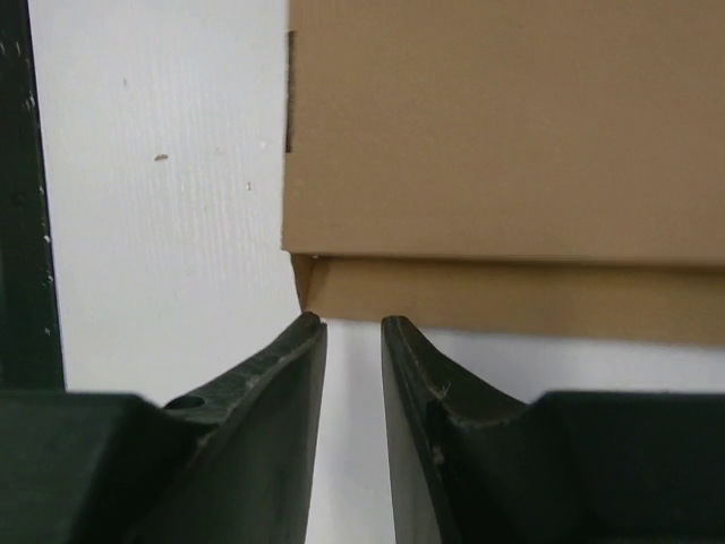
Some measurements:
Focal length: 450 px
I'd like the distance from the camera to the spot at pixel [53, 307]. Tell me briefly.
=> It's roughly 10.7 inches from the lens.
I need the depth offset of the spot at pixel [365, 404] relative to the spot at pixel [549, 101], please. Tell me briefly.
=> The spot at pixel [365, 404] is farther by 2.3 inches.
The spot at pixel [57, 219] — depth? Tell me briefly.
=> It's about 10.6 inches away.
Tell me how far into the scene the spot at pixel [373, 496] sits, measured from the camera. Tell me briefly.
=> Somewhere near 8.0 inches.
